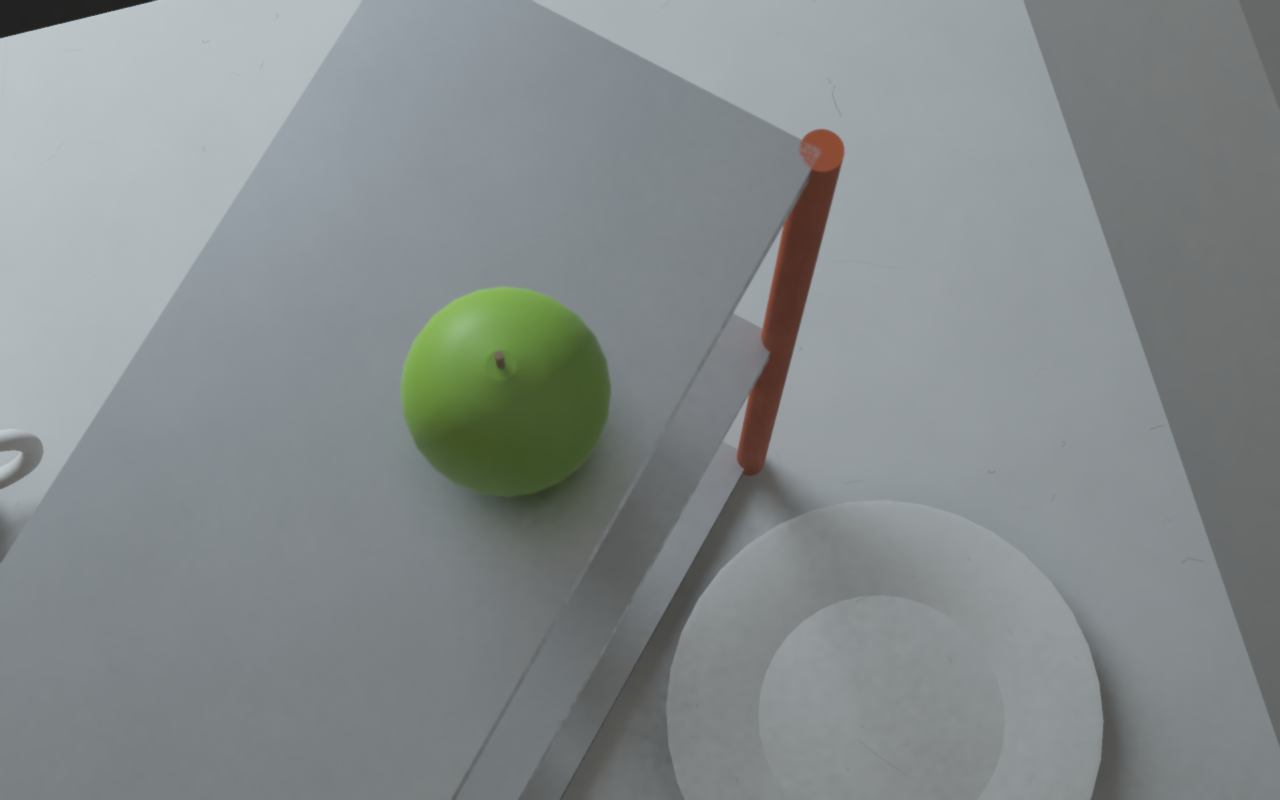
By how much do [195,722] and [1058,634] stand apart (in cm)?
52.9

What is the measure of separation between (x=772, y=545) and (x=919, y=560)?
7.2cm

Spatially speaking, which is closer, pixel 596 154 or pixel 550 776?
pixel 596 154

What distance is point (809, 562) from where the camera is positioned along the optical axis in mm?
1072

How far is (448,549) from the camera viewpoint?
2.167 feet

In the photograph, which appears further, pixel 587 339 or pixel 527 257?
pixel 527 257

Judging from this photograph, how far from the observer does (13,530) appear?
108.6 cm

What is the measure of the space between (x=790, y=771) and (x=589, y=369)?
0.472 m

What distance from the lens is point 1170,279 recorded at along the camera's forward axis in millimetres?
1044

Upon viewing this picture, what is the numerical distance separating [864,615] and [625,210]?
17.04 inches

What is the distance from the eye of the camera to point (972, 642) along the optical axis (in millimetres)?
1070

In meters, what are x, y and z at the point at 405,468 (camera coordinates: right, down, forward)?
(-0.070, 0.021, 0.667)

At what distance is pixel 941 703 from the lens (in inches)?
41.83

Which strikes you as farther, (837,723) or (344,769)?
(837,723)

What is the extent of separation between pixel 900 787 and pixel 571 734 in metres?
0.158

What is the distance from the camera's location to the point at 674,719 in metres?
1.047

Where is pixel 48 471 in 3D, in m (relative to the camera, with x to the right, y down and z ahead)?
(-0.291, 0.035, 1.094)

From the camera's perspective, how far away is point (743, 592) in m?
1.066

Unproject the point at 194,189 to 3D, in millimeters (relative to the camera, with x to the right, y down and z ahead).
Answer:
(-227, -107, 1132)

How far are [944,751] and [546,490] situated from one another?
0.450 meters

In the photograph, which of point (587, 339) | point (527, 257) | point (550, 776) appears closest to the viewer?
point (587, 339)

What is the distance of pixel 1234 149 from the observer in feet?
3.022

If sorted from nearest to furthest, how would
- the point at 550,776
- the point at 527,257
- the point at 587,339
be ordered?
the point at 587,339, the point at 527,257, the point at 550,776
